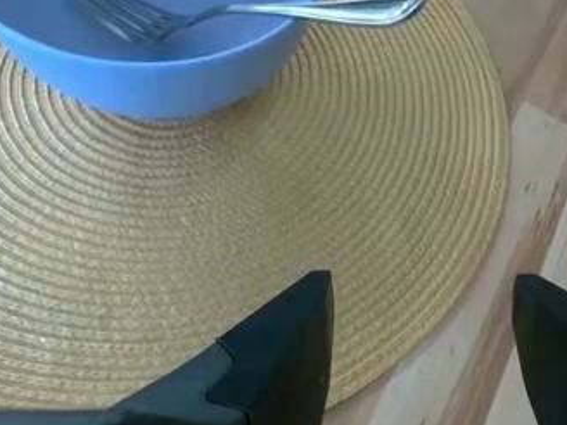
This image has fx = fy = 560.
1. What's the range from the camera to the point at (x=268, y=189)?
Approximately 28.1 centimetres.
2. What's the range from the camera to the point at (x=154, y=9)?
Approximately 30.6 centimetres.
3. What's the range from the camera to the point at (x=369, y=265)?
Approximately 26.3 centimetres.
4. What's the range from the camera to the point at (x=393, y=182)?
Approximately 28.5 centimetres.
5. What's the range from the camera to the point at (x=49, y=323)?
Approximately 24.7 centimetres.
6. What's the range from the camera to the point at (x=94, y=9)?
Approximately 29.9 centimetres.
